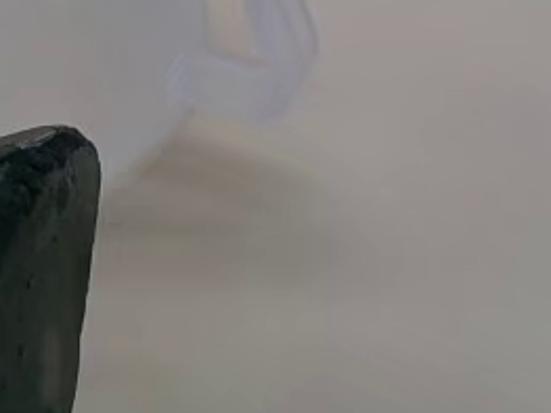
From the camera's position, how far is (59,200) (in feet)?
0.285

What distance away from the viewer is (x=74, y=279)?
0.304ft

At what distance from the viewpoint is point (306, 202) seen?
0.141 meters

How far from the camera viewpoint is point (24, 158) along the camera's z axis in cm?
8.1

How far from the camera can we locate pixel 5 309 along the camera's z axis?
70 millimetres
